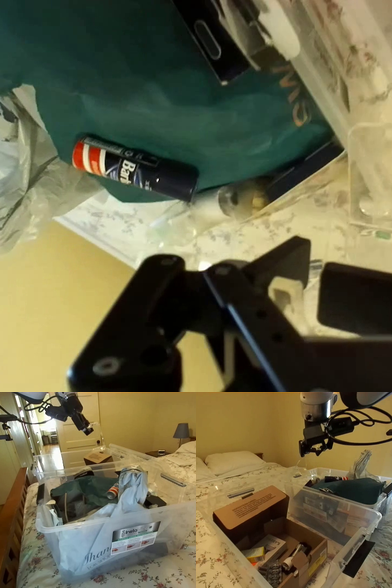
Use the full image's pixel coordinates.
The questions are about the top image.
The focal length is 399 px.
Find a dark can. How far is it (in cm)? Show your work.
Location: (138, 168)
Endpoints: (73, 151), (195, 186)
Size in pixels = √((195 - 73)² + (186 - 151)²) = 127 px
Real size ≈ 12.6 cm
Distance = focal length · real size / size in pixels = 399 · 12.6 / 127 = 39.6 cm
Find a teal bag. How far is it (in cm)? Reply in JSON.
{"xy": [182, 126], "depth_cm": 35.2}
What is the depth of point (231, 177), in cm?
42.3
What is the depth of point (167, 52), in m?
0.317
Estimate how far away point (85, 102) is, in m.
0.364
